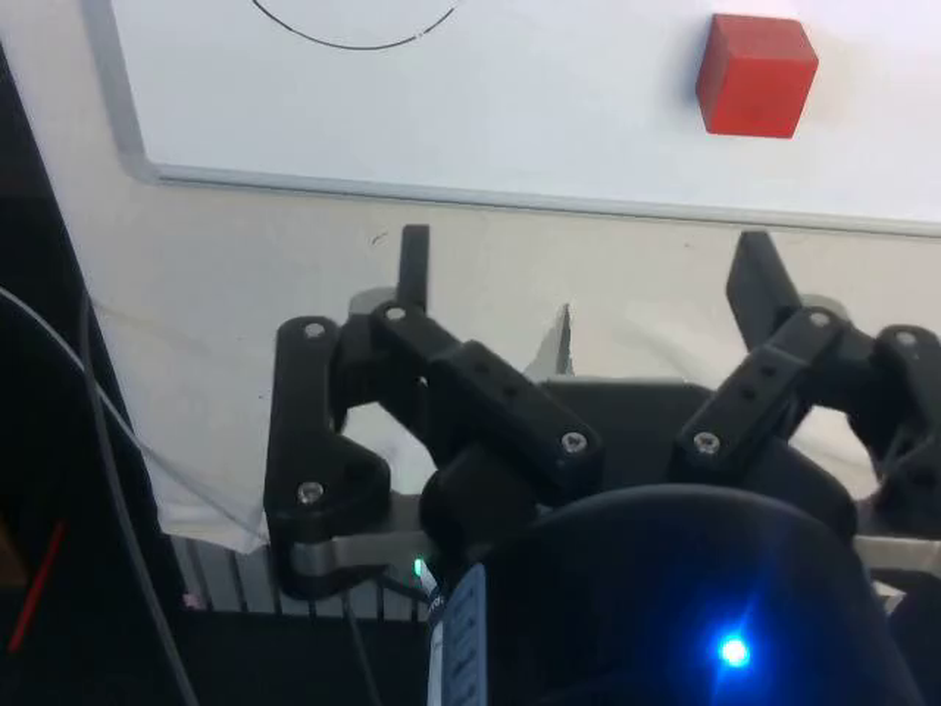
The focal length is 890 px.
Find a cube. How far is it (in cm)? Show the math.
Location: (759, 59)
Opposite edges: (701, 72), (812, 81)
Size in the image = √((812 − 701)² + (81 − 72)²) = 111 px
Real size ≈ 6.4 cm
Distance = focal length × real size ÷ size in the image = 890 × 6.4 ÷ 111 = 51.3 cm
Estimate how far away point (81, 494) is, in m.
1.068
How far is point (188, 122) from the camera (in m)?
0.581
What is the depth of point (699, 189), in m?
0.604
